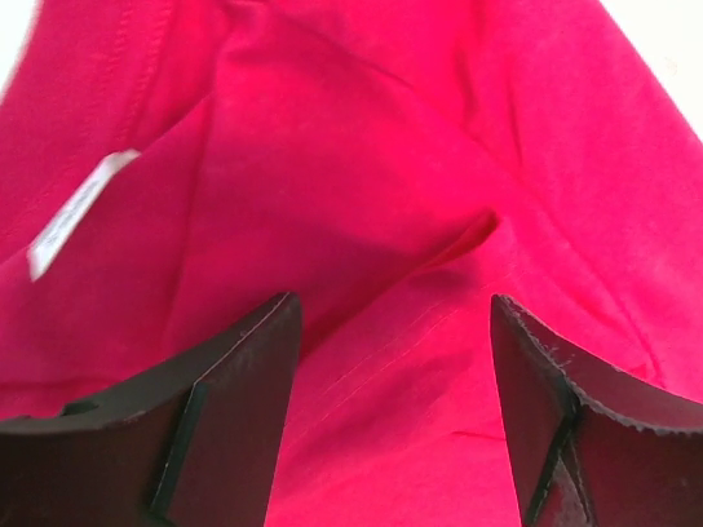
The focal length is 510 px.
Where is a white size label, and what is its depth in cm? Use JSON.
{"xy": [47, 246], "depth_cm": 12.1}
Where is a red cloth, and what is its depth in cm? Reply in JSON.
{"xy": [392, 120], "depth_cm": 14.8}
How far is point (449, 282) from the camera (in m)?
0.164
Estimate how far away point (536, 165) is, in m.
0.168
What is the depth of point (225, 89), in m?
0.130
